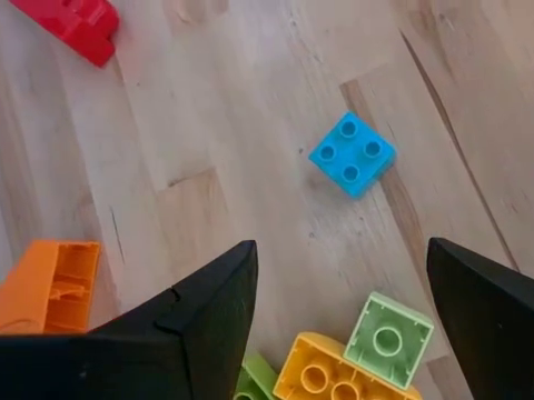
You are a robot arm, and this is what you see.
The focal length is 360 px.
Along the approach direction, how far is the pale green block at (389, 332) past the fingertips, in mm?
41
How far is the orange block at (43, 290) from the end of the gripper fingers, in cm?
19.4
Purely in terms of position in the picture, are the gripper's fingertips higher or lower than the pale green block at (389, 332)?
higher
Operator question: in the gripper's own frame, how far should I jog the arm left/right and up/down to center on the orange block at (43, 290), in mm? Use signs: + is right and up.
-165, -65
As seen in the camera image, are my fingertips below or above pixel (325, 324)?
above
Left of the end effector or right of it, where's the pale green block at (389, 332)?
right
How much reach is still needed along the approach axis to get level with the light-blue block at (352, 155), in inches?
3.3
